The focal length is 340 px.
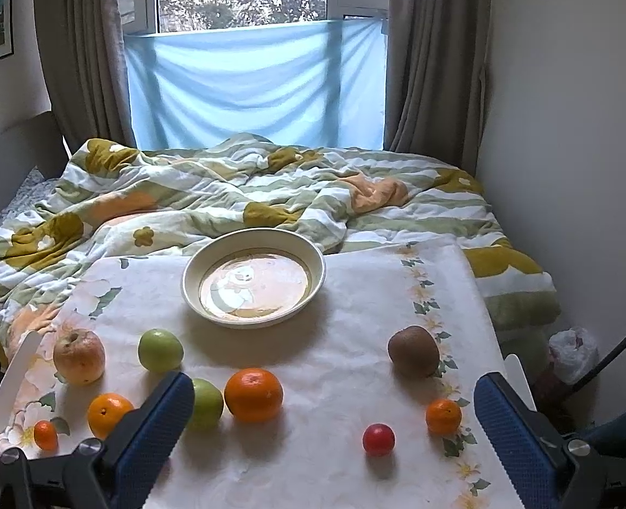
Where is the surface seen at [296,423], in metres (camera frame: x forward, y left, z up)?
(0.306, 0.019, -0.170)

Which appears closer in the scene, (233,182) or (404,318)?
(404,318)

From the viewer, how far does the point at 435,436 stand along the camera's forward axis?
0.285 m

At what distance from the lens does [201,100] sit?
1.493m

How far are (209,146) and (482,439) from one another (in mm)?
1712

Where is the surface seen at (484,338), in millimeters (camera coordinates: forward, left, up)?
(372, -215, -103)

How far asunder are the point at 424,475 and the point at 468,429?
0.070 m

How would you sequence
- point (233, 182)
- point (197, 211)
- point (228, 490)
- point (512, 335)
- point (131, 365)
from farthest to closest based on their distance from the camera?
point (233, 182) > point (197, 211) > point (512, 335) > point (131, 365) > point (228, 490)

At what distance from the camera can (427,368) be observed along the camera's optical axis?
1.077ft

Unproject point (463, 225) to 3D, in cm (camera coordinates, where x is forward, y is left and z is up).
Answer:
(90.4, -43.6, 9.0)

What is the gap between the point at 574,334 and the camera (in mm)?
657

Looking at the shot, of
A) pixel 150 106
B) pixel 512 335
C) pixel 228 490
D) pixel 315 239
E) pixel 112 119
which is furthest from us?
pixel 150 106

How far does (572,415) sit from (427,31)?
1471mm

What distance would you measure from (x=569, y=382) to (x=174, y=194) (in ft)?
4.209

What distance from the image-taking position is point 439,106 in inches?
52.63

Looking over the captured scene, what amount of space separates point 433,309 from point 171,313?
36.0 cm

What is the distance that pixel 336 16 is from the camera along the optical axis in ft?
4.155

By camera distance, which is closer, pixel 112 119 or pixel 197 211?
pixel 197 211

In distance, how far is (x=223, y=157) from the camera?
1306mm

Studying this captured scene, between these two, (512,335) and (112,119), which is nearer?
(512,335)

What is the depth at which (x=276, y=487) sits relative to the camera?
251 millimetres

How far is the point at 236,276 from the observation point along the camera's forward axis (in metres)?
0.479

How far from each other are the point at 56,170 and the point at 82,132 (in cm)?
23.5
